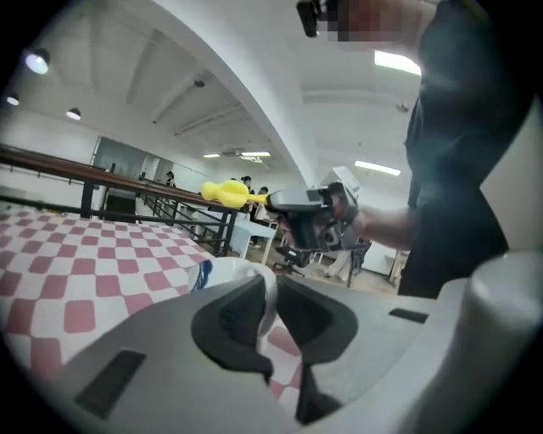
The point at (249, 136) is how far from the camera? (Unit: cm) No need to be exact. 398 cm.
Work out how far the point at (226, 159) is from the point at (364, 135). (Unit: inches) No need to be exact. Around 235 in, point to point.
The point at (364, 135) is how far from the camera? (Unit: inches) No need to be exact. It's roughly 95 in from the lens.
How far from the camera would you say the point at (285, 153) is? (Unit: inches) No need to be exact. Estimated at 86 in.
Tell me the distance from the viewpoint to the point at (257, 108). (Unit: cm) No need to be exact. The depth is 122 cm.
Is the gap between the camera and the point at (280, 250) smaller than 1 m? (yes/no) No
